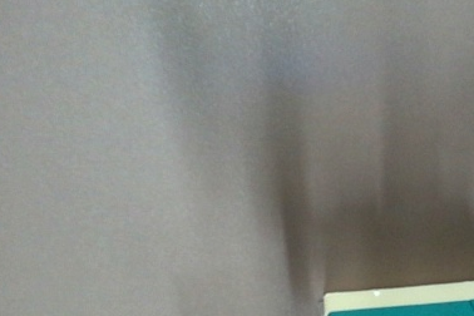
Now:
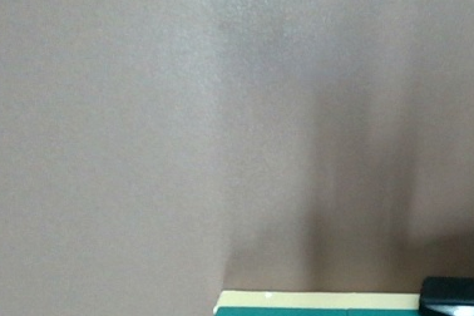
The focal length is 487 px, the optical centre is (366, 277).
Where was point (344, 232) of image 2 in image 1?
[455, 215]
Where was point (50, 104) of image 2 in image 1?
[129, 106]
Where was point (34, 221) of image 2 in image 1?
[119, 238]
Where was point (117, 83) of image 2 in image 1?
[200, 74]
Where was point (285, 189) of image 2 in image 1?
[390, 175]
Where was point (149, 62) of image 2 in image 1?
[235, 45]
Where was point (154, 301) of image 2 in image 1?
[252, 312]
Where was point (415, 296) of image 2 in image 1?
out of view
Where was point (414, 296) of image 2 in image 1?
out of view
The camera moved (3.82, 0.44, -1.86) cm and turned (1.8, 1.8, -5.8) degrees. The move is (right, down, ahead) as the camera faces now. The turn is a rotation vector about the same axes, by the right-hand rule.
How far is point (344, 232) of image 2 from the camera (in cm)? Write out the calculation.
Same point in image 1: (455, 215)
Lens distortion: small
Corrected for the turn = (455, 215) rotated by (-1.8, -1.8, 5.8) degrees = (444, 239)
Disparity in x = 444 - 344 = 100 px
Pixels from centre = 444 - 366 = 78 px
Depth = (focal length * move right - pixels from centre * move ahead) / disparity = (487 * 3.82 - 78 * (-1.86)) / 100 = (1860.34 - (-145.08)) / 100 = 2005.42 / 100 = 20.1 cm
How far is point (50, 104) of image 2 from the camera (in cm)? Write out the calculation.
Same point in image 1: (129, 106)
Lens distortion: small
Corrected for the turn = (129, 106) rotated by (-1.8, -1.8, 5.8) degrees = (131, 97)
Disparity in x = 131 - 50 = 81 px
Pixels from centre = 131 - 366 = -235 px
Depth = (focal length * move right - pixels from centre * move ahead) / disparity = (487 * 3.82 - (-235) * (-1.86)) / 81 = (1860.34 - 437.1) / 81 = 1423.24 / 81 = 17.6 cm
